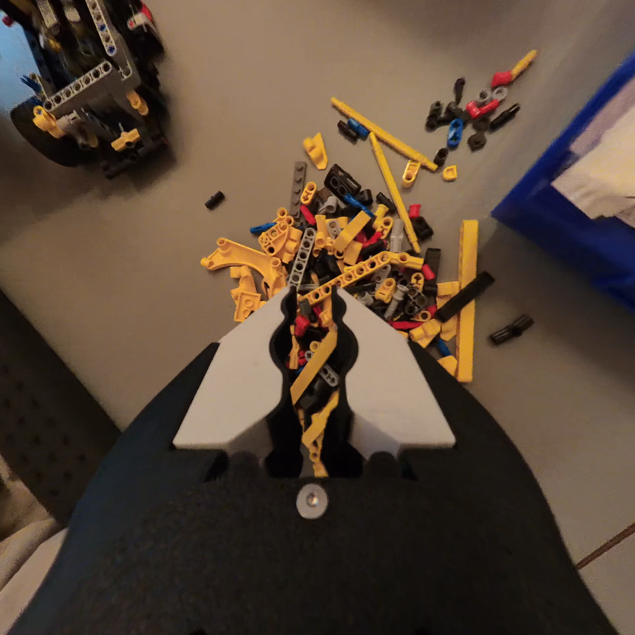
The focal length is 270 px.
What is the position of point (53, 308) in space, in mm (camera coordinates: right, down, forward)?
(-247, -9, 249)

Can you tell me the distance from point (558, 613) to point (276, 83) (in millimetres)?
273

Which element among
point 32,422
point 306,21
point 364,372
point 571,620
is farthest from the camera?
point 32,422

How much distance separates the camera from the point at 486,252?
17.1 centimetres

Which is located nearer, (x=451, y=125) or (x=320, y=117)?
(x=451, y=125)

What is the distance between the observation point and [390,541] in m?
0.045

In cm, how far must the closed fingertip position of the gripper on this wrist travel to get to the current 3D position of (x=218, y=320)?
10.2

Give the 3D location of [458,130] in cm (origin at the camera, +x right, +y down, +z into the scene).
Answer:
(8.9, -11.7, 16.7)

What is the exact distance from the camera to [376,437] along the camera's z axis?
65 millimetres

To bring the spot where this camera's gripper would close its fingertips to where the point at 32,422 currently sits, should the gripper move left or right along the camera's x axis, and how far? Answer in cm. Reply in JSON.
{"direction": "left", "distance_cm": 24.8}

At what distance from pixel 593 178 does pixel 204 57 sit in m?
0.264

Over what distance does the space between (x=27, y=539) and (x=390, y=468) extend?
1.488 feet

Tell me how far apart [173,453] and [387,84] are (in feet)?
0.773

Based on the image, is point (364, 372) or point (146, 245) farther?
point (146, 245)

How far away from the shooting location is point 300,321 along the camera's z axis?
176 millimetres

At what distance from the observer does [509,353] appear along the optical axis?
171mm

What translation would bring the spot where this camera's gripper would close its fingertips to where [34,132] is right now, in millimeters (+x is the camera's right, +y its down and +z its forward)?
(-205, -119, 42)

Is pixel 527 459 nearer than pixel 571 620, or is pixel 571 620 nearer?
pixel 571 620

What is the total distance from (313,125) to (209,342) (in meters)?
0.181

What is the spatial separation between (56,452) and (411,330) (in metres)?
0.309

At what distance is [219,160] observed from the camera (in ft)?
0.680

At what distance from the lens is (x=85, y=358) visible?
0.799ft

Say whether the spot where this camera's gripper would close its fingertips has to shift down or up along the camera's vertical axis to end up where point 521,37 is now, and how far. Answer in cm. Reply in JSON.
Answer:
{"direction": "up", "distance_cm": 15.4}

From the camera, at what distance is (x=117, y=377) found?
0.777ft

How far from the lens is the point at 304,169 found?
19.0cm

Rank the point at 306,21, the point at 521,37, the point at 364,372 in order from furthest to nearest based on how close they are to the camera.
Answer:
1. the point at 306,21
2. the point at 521,37
3. the point at 364,372

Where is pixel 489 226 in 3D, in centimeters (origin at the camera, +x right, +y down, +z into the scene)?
(11.0, -5.8, 17.0)
